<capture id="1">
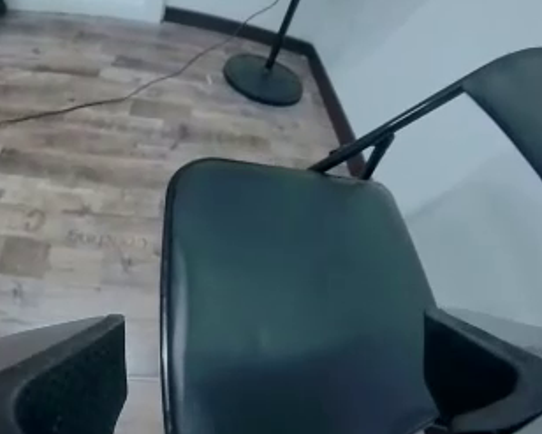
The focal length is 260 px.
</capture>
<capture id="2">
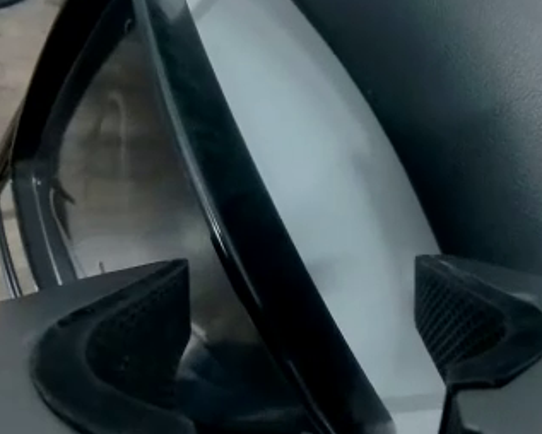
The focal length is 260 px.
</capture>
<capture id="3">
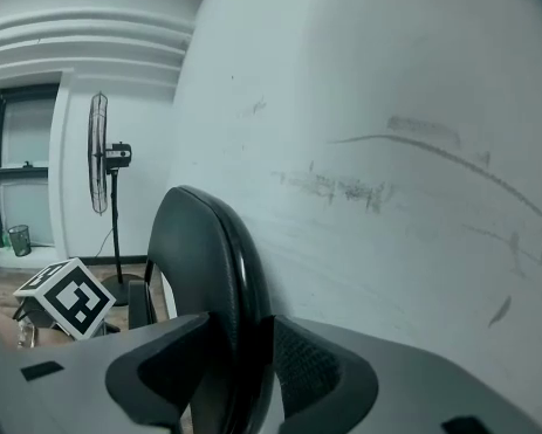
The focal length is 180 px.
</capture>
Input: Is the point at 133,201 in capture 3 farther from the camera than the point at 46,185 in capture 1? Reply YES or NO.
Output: YES
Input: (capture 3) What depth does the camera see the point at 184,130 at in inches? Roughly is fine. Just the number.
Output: 24
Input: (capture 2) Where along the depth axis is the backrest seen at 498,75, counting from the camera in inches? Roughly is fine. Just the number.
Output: 4
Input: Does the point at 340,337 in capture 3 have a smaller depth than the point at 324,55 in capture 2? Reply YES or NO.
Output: YES
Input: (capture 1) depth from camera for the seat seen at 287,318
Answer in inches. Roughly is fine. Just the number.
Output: 11
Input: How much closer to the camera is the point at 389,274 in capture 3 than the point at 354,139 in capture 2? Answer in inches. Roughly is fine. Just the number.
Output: 3
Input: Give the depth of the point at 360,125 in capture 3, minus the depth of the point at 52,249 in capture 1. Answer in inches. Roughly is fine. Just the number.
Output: -19
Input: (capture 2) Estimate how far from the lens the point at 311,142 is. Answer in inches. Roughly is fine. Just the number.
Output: 8
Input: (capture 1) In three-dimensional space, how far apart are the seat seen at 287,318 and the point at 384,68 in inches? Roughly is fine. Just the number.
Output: 40
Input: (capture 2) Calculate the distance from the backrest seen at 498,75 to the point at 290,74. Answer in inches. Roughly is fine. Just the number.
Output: 6
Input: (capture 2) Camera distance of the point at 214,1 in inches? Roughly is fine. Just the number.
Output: 8
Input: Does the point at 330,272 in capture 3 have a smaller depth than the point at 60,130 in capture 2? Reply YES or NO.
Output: YES
